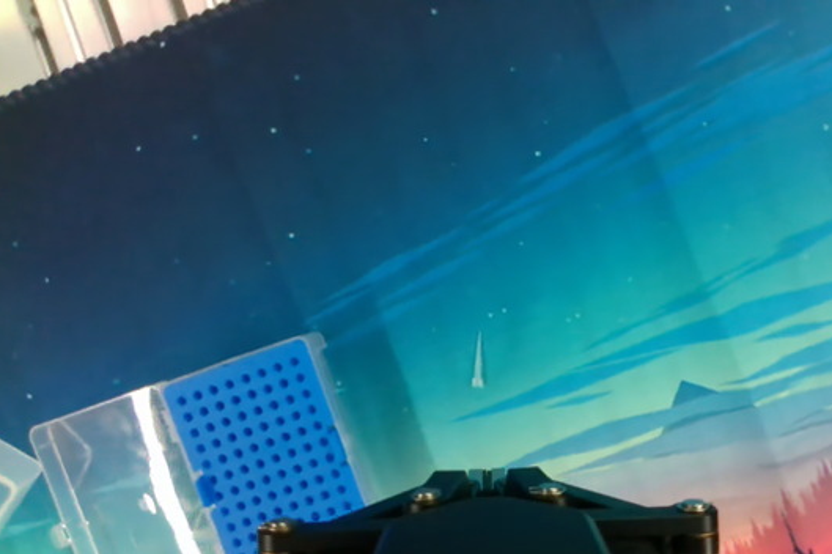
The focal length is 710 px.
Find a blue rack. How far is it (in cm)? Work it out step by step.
Position in the image: (249, 409)
Edge pixels: (199, 477), (336, 427)
Span in the image = sqrt((336 - 199)**2 + (477 - 427)**2) = 146 px
True span ~ 7.9 cm
Depth = focal length * true span / span in the image = 710 * 7.9 / 146 = 38.4 cm
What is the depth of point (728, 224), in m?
0.400
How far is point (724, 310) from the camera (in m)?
0.402
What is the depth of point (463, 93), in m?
0.398
